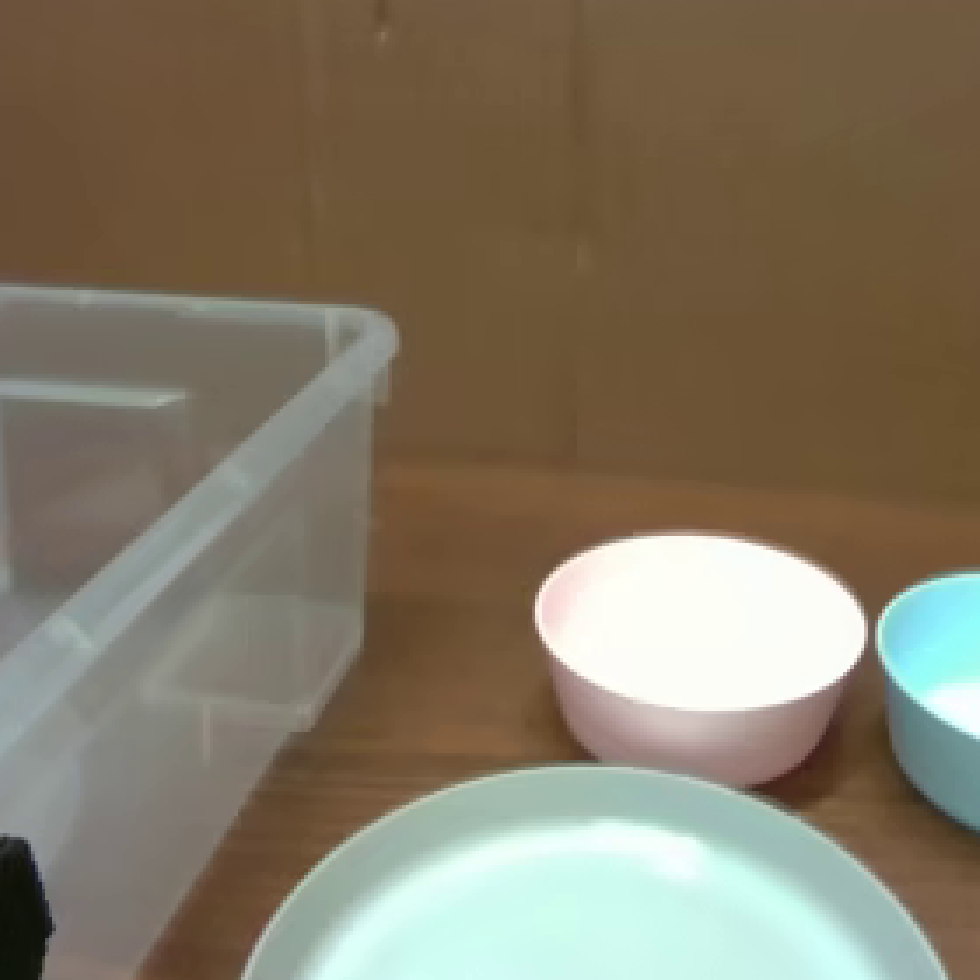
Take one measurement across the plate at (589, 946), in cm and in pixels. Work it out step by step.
Actual size ≈ 18.6 cm
Opposite edges: (260, 945), (929, 945)
Size in pixels = 929 − 260 = 669 px
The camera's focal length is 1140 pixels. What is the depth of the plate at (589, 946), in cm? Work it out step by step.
Depth = focal length × actual size / size in pixels = 1140 × 18.6 / 669 = 31.7 cm
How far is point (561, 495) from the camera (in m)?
0.61
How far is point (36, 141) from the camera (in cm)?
62.4
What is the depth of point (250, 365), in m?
0.45
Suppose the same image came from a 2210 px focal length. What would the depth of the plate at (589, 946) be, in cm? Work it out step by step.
Depth = focal length × actual size / size in pixels = 2210 × 18.6 / 669 = 61.4 cm
